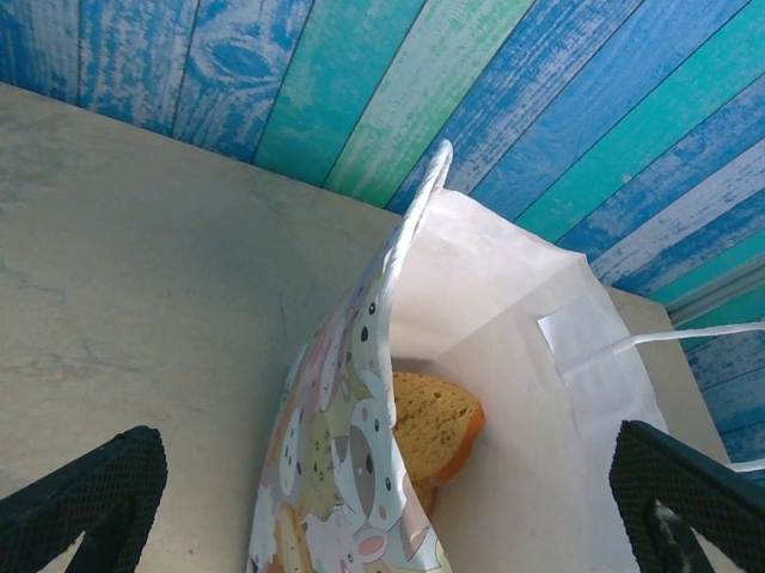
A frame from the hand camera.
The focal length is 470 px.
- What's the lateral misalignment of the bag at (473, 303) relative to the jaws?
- Looks like 2.5 in right.
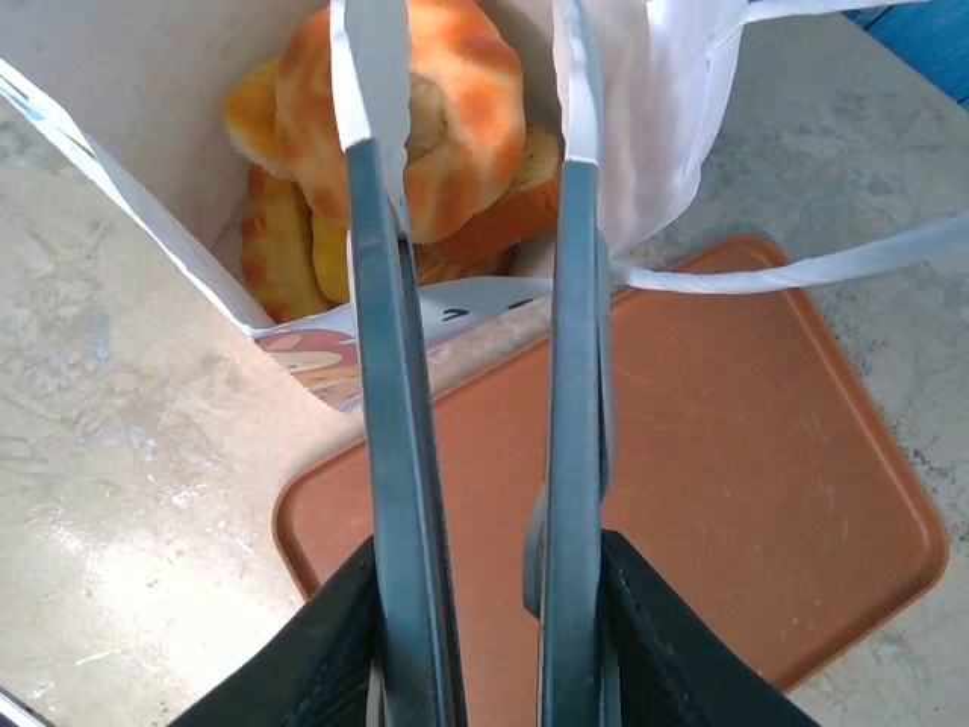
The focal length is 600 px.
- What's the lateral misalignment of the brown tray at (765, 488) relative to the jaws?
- Looks like 7.2 in right.
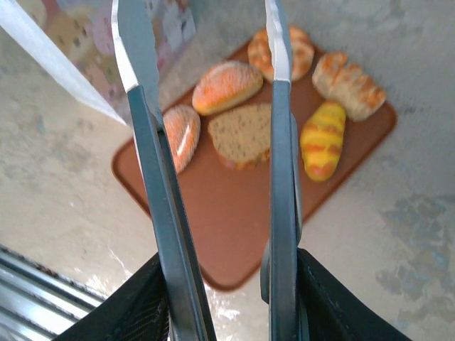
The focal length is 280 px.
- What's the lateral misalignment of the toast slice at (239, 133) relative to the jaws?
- Looks like 0.4 in right.
